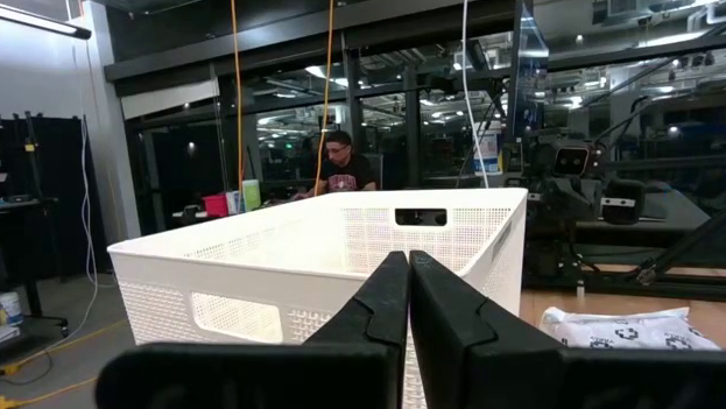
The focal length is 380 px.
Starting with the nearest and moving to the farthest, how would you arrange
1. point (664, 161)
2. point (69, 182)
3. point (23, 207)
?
point (23, 207)
point (664, 161)
point (69, 182)

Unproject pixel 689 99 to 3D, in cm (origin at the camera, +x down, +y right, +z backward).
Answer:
(-79.0, 245.6, -281.8)

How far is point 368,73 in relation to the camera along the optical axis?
3.540m

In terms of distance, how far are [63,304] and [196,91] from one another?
221.1 centimetres

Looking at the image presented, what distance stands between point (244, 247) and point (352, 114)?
10.586ft

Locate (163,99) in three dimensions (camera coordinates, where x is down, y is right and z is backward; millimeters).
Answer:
(-1078, -2049, -3847)

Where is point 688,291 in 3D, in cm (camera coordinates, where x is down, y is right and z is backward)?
(14.4, 53.6, -61.6)

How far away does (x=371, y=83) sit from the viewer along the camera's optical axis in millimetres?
3537

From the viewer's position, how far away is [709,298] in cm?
60.5

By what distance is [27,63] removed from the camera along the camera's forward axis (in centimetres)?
334.3

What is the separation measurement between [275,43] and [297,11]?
0.353 m

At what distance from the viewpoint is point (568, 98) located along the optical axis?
315.8cm

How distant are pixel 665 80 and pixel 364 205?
3.474 m

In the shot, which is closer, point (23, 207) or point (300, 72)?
point (23, 207)

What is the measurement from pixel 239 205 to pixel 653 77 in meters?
3.279

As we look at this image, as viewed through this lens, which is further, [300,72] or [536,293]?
[300,72]

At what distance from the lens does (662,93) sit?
2.913 m

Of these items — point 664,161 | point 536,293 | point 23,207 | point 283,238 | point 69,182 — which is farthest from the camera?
point 69,182

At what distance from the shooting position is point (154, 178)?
4.033 meters

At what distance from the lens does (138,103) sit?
12.942 ft

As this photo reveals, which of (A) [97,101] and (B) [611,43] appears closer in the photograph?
(B) [611,43]

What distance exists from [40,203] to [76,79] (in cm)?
203.2

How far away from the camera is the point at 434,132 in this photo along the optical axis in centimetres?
331.7
